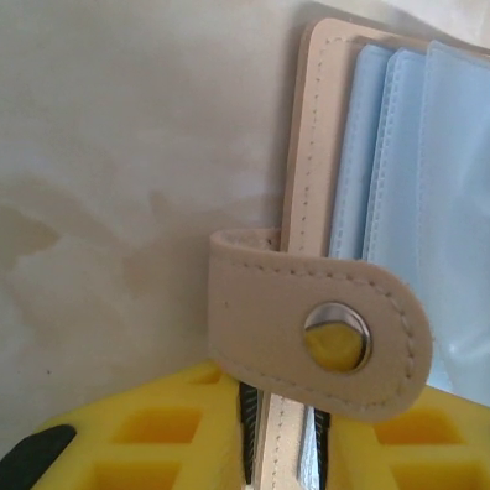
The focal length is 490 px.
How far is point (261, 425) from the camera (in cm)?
10.4
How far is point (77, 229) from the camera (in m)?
0.082
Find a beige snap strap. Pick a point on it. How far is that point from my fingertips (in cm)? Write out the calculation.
Where the fingertips would meet: at (286, 377), depth ≈ 9.4 cm
Beige snap strap: at (264, 291), depth ≈ 7.0 cm
Forward = object depth − fingertip depth = 7.0 − 9.4 = -2.4 cm
Right of the fingertips ≈ -0.3 cm
Down from the fingertips ≈ -2.1 cm
Distance = √(forward² + right² + down²) = √((-2.4)² + (-0.3)² + (-2.1)²) = 3.2 cm
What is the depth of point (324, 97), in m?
0.092
